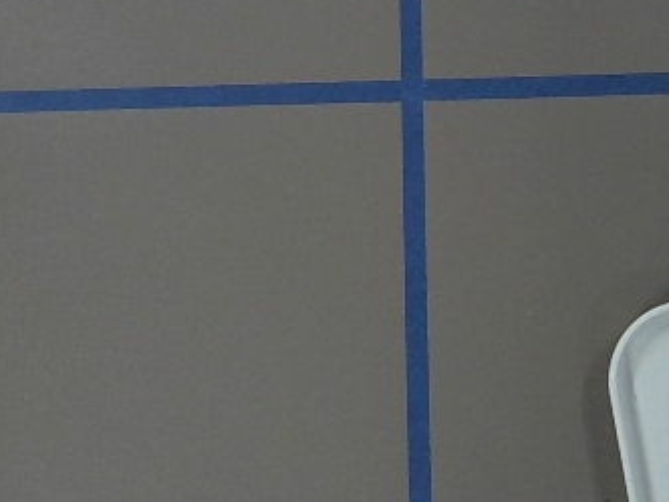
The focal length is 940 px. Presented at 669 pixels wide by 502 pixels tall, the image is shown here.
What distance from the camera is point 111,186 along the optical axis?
1.444ft

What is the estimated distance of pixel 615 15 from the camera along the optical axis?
1.347ft

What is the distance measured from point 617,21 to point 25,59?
27.4 cm

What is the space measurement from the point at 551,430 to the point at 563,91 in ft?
0.49

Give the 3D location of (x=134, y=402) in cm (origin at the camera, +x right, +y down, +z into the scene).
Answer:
(-8.8, 6.7, 43.5)

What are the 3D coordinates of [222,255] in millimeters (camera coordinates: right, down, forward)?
(-50, 2, 432)

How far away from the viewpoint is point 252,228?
43.1 cm

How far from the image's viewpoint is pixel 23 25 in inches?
17.67

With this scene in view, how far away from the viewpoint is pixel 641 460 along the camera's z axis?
39.9 cm

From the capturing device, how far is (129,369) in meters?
0.44

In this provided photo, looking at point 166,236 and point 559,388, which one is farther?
point 166,236

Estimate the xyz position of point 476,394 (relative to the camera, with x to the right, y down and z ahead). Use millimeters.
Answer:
(63, 63, 414)

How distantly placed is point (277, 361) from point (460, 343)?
8.2cm

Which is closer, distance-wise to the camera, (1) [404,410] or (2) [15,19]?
(1) [404,410]

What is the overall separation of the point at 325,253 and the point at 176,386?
88 mm

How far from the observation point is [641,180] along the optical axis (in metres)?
0.41

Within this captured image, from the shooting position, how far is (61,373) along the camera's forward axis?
17.35 inches

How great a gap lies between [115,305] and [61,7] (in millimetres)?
141

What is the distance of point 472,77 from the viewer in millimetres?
419

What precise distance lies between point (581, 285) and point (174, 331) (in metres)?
0.18

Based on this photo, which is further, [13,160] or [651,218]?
[13,160]
